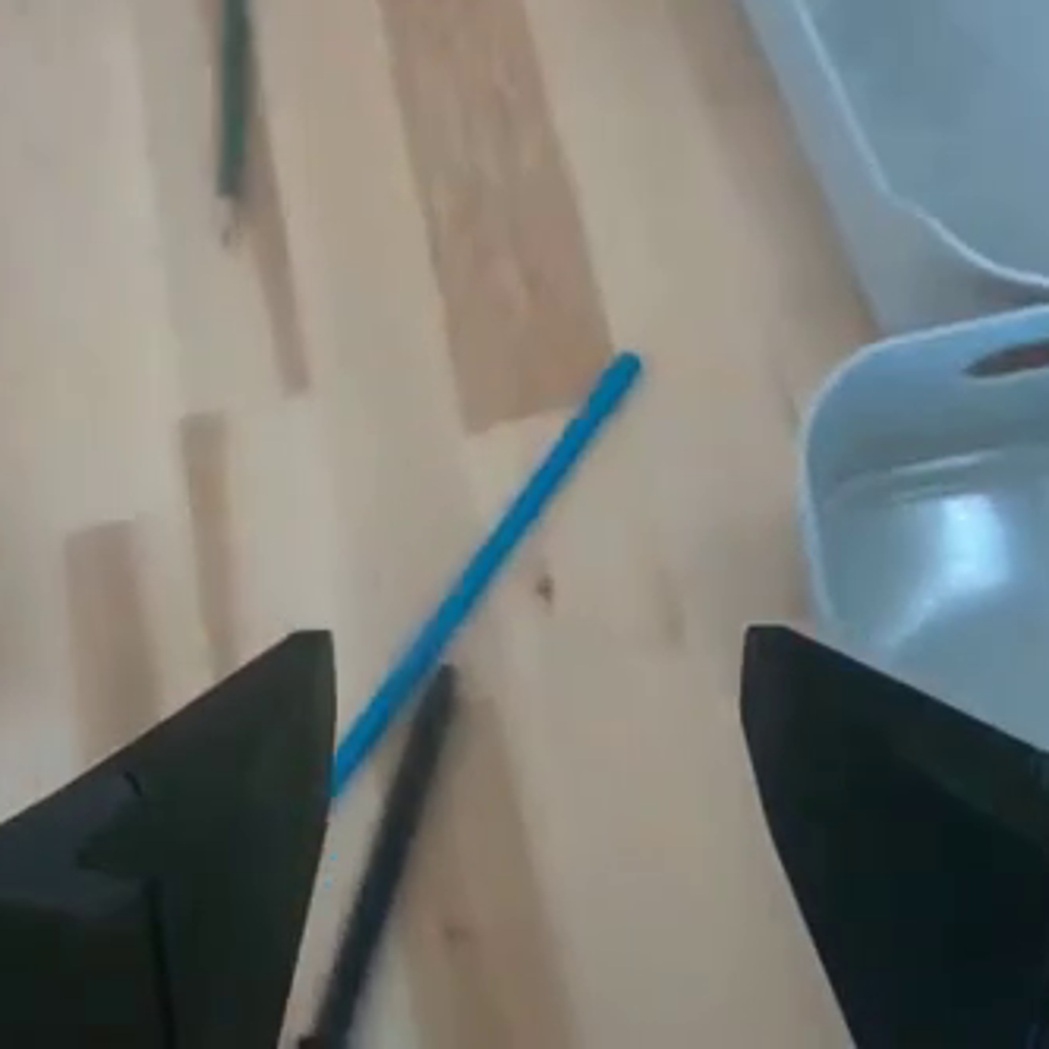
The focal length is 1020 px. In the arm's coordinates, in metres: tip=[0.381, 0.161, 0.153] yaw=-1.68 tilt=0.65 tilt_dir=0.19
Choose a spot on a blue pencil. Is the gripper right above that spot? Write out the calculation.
Blue pencil: pixel (518, 518)
Where the gripper would land: (622, 717)
Gap right in the image: about -0.027 m
Gap up in the image: about 0.054 m
Image right, in the arm's axes = (cos(yaw), sin(yaw)) = (cos(-1.68), sin(-1.68)) = (-0.109, -0.994)
Image up, in the arm's axes = (-sin(yaw), cos(yaw)) = (0.994, -0.109)
Move = gap right * image right + gap up * image up = -0.027 * (-0.109, -0.994) + 0.054 * (0.994, -0.109) = (0.057, 0.021) m
Goal = tip + move = (0.381, 0.161) + (0.057, 0.021) = (0.438, 0.182) m
Length of the move = sqrt(0.057^2 + 0.021^2) = 0.061 m
Lined up (within 0.02 m)? 0.061 >= 0.02, so no
